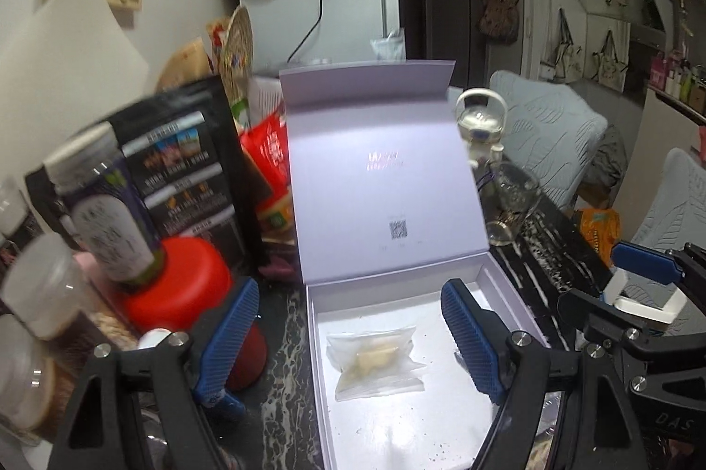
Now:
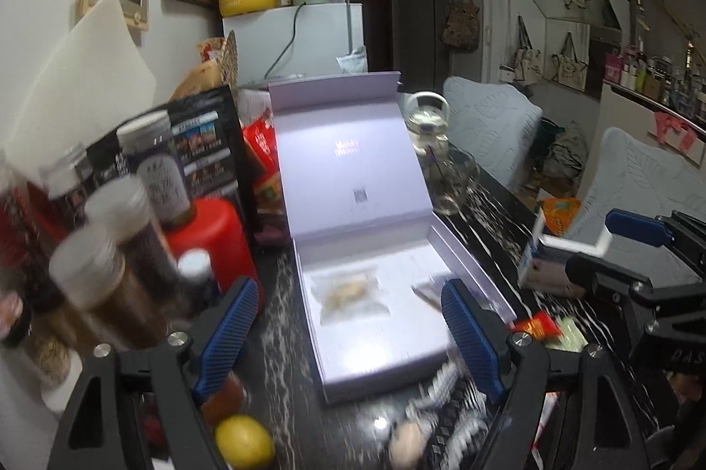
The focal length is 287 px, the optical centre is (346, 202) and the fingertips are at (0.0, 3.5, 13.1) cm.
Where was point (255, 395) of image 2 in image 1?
out of view
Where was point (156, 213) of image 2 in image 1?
[105, 275]
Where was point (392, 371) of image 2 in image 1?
out of view
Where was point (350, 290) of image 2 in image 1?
[377, 357]
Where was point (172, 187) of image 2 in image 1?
[121, 239]
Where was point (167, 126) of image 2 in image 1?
[111, 147]
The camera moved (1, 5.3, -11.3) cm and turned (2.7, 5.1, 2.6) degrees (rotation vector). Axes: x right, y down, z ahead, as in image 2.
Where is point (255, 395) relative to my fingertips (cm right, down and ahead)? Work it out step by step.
Match in image 1: out of view, so can't triangulate
Estimated depth ≈ 25.5 cm
Right of the camera ≈ -10.2 cm
Down from the camera ≈ 21.5 cm
From the fingertips = (right, down, depth) − fingertips = (-10.2, 21.5, 25.5) − (0.0, 3.5, 13.1) = (-10.2, 18.0, 12.4) cm
Between the fingers? no
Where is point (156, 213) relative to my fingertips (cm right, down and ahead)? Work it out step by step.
Match in image 1: (105, 275)
Lens distortion: too large to triangulate
Estimated depth ≈ 24.1 cm
Right of the camera ≈ -18.9 cm
Down from the camera ≈ 1.0 cm
From the fingertips = (right, down, depth) − fingertips = (-18.9, 1.0, 24.1) − (0.0, 3.5, 13.1) = (-18.9, -2.5, 11.0) cm
Between the fingers? no
